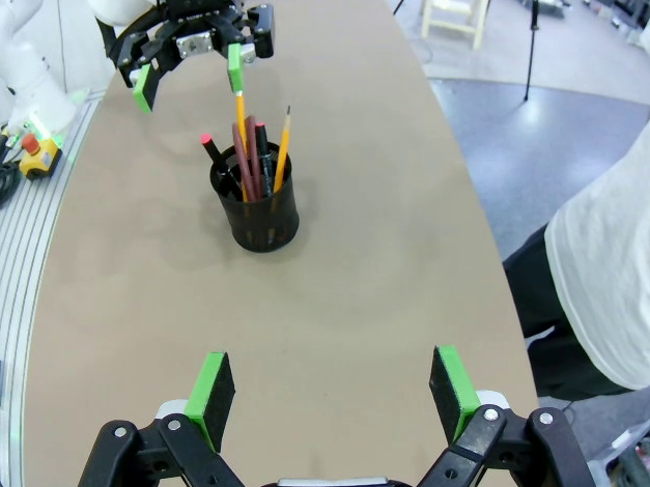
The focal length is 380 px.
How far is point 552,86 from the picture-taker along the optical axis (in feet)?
7.016

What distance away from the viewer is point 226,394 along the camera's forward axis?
0.127 metres

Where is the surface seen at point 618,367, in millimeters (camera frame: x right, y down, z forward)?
(441, 183, 420)

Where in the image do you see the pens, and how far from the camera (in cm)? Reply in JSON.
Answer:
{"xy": [254, 153], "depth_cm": 37.6}

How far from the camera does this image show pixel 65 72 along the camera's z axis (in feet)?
3.018

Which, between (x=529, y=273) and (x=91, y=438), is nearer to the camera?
(x=91, y=438)

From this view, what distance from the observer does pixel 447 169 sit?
19.43 inches

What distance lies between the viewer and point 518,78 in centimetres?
214.8

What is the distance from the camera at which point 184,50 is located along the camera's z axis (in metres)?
0.286

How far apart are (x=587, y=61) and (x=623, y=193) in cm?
310.1

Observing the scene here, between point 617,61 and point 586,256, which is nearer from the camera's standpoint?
point 586,256

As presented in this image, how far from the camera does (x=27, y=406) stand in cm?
32.8

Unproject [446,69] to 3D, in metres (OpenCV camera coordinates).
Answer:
(0.773, -1.113, 2.152)

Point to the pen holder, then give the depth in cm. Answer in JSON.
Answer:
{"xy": [258, 213], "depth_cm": 37.1}

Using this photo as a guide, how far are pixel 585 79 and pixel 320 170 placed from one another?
292.0cm

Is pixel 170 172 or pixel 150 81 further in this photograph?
pixel 170 172

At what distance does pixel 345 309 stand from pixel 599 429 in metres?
1.413

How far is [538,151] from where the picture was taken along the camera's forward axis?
181.6 centimetres

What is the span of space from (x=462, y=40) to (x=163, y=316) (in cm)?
277.8
